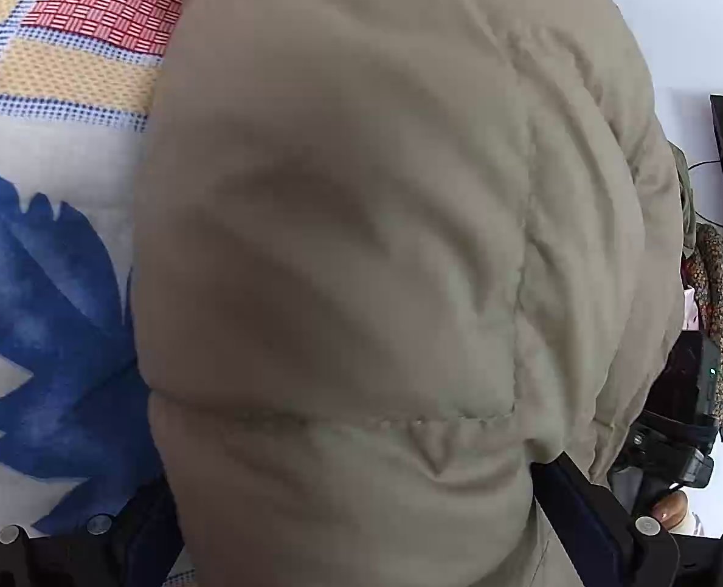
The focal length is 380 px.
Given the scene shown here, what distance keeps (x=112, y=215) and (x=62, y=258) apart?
2.0 cm

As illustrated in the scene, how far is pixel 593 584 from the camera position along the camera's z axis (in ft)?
0.18

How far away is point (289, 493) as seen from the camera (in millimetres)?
59

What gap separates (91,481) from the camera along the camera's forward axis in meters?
0.08

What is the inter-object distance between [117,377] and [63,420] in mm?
23

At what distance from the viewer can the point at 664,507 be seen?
0.576ft

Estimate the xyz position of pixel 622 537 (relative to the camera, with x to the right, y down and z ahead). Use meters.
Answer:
(0.058, 0.052, 0.054)

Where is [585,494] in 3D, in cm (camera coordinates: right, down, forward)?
(5.8, 5.0, 7.4)

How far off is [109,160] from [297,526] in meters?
0.11

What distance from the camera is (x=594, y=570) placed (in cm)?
5.7

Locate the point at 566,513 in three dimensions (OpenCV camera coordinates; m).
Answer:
(0.056, 0.059, 0.078)

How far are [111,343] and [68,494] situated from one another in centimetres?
5.1

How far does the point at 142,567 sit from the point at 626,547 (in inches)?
4.18

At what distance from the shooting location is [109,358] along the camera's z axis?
3.68 inches

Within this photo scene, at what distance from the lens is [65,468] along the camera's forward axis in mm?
77

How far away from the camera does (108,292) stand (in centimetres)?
9.4

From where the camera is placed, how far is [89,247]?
0.09m

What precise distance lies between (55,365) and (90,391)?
1.4 cm
